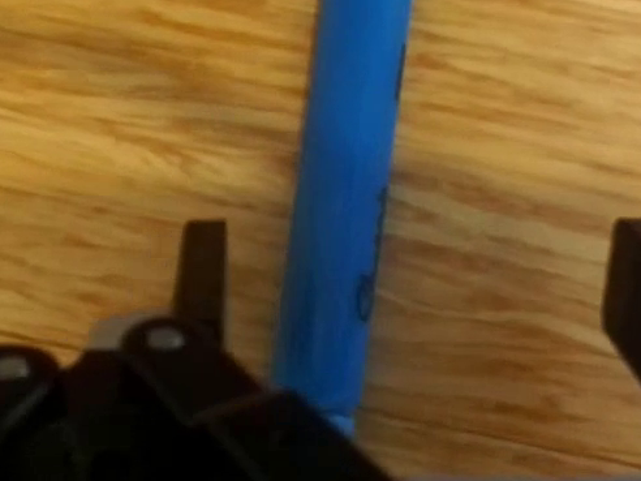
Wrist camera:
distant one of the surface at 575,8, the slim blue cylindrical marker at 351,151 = The surface at 575,8.
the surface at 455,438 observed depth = 186 mm.
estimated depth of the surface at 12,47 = 189 mm.
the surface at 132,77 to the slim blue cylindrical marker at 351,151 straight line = 51 mm.
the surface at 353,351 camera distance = 172 mm.
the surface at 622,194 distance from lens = 197 mm.
